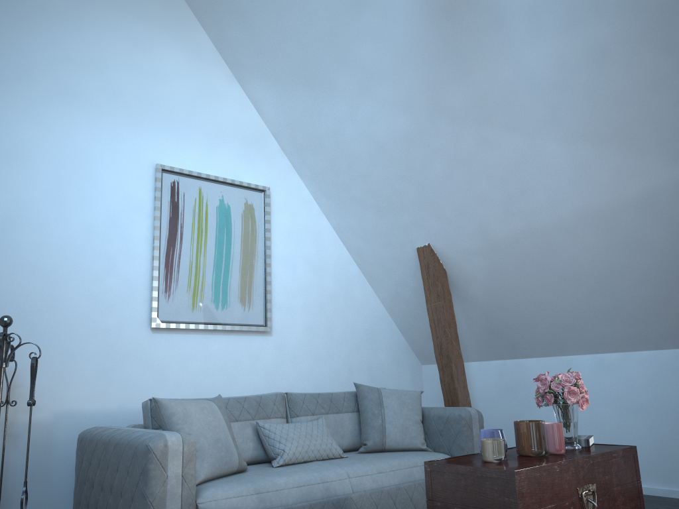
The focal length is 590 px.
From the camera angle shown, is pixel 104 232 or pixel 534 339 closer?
pixel 104 232

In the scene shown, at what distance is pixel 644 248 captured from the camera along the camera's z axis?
144 inches

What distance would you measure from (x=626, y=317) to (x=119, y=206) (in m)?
3.56

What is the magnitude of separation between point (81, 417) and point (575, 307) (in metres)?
3.39

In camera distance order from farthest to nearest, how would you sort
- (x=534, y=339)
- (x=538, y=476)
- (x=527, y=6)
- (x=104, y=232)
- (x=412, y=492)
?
1. (x=534, y=339)
2. (x=104, y=232)
3. (x=412, y=492)
4. (x=527, y=6)
5. (x=538, y=476)

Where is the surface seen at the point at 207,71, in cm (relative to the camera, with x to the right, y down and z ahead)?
(-106, -148, 473)

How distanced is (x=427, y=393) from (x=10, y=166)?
3924mm

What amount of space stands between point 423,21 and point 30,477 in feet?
11.8

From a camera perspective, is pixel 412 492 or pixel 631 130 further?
pixel 412 492

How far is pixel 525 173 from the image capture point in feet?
12.6

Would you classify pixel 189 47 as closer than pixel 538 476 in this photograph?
No

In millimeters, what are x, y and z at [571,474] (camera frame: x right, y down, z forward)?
(888, 843, 2247)

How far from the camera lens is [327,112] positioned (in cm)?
452

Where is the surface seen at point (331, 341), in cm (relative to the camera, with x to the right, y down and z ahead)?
(-7, 74, 501)

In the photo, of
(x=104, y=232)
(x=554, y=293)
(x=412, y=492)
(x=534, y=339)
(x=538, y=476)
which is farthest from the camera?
(x=534, y=339)

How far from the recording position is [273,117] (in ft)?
16.1

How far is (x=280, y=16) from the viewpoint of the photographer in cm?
426

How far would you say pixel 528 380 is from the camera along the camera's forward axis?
15.6 ft

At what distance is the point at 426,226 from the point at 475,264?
0.48 m

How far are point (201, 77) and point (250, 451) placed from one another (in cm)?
289

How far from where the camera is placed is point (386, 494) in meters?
3.42

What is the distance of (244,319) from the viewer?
4477mm

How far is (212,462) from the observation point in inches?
120
